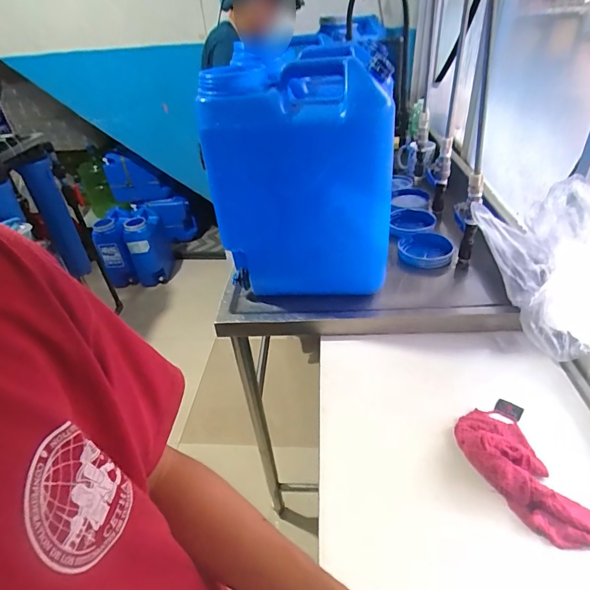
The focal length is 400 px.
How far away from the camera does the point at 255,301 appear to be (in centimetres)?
86.0

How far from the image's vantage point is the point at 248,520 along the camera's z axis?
0.374 meters

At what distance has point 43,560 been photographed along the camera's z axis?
0.193 m

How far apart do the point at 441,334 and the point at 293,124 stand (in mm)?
478

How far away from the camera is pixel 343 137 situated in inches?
25.66

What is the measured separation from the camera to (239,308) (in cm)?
84.2

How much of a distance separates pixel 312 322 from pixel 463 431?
0.325 metres

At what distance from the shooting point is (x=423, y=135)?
118.3 cm

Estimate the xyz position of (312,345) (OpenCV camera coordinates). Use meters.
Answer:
(0.086, 0.244, 1.925)

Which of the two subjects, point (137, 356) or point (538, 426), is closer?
point (137, 356)

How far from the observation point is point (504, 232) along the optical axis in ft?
2.147

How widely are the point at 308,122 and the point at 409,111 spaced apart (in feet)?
3.050

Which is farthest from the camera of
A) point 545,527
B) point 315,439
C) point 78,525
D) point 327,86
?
point 315,439

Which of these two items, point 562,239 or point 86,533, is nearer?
point 86,533

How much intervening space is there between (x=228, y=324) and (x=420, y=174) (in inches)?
35.11

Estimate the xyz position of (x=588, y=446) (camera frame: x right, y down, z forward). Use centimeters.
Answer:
(43.2, 22.4, 58.3)

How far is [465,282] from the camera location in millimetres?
923

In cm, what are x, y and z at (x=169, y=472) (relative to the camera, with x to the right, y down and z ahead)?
(-12.1, 17.2, 38.4)

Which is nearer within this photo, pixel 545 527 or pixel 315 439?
pixel 545 527

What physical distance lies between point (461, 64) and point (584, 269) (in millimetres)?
1118

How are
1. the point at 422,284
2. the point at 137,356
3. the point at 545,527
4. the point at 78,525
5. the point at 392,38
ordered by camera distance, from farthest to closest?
the point at 392,38
the point at 422,284
the point at 545,527
the point at 137,356
the point at 78,525

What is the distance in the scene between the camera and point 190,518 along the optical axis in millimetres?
365

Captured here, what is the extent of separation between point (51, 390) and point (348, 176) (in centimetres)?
58.1
